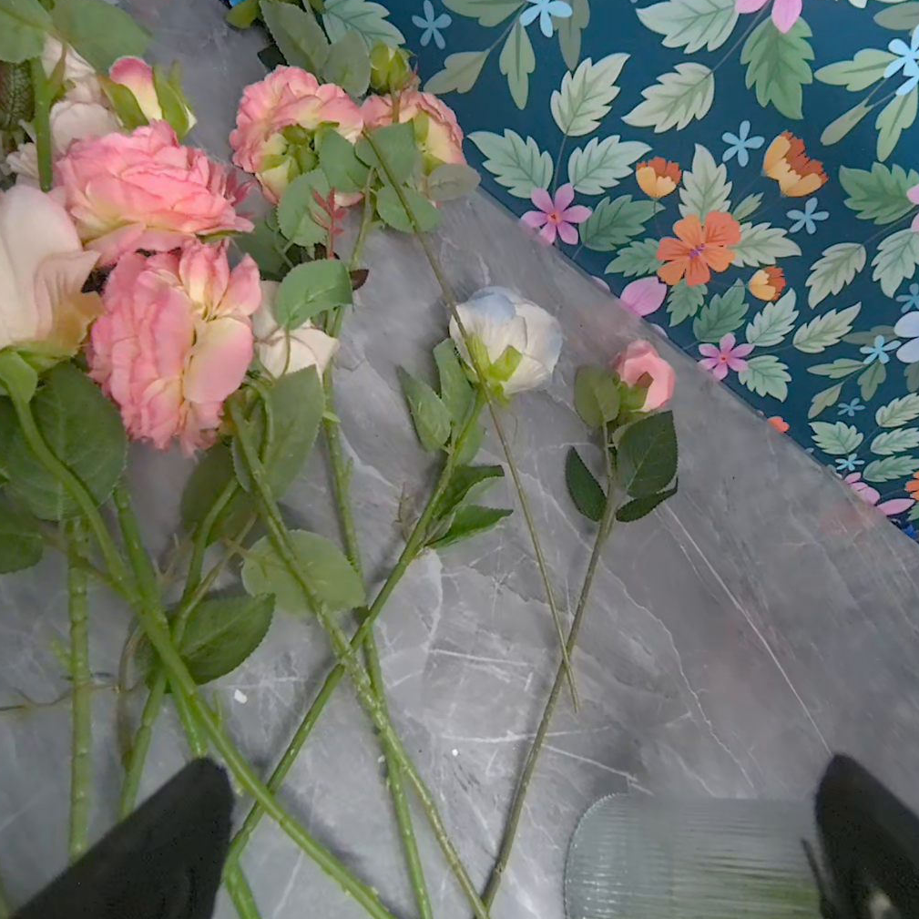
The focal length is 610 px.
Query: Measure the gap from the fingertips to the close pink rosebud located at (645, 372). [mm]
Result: 417
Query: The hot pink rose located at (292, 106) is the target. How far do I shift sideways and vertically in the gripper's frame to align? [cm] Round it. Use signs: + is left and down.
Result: (+13, -9)
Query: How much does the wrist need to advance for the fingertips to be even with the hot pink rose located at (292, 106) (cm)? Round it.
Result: 32
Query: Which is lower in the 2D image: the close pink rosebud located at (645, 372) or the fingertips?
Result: the fingertips
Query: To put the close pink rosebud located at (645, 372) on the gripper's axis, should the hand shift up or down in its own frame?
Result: down
